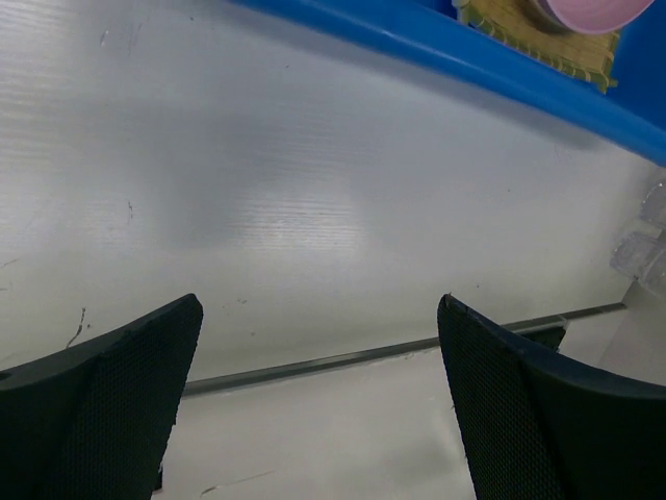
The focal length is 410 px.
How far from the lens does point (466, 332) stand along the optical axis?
114mm

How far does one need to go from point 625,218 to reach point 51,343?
714mm

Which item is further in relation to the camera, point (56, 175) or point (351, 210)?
point (351, 210)

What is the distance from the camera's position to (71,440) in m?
0.08

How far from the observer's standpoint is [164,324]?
11.7 centimetres

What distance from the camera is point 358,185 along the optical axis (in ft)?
1.16

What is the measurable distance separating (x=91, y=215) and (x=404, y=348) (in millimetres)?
359

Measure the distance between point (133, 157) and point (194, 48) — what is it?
0.257 ft

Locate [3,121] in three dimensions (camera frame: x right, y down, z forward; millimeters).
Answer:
(-182, -73, 223)

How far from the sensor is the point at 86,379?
8.0 cm

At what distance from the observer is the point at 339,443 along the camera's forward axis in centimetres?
51.7

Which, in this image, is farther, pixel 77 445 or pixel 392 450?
pixel 392 450

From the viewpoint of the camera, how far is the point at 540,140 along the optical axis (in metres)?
0.43

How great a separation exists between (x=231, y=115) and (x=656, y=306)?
79.3 cm

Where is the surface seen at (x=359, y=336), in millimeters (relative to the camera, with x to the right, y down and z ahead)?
(29, 90, 445)

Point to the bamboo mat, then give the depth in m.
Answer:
[520, 26], 0.331 m

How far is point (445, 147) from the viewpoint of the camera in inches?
14.84
